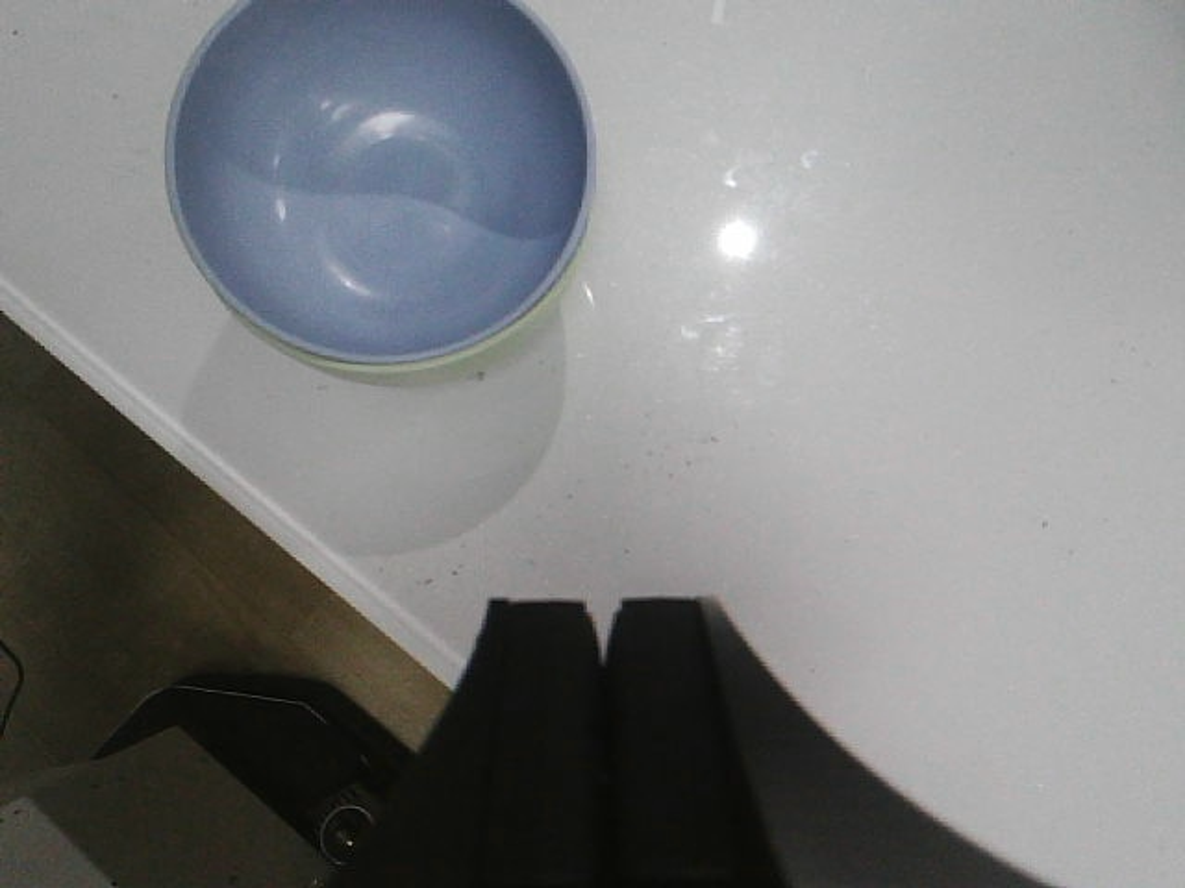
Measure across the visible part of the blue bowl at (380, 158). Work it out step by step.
Actual size ≈ 13.3 cm
Edge pixels: (169, 184), (591, 184)
Size in the image = 591 - 169 = 422 px
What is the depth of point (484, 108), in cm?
33.9
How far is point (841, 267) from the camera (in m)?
0.363
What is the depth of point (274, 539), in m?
0.327
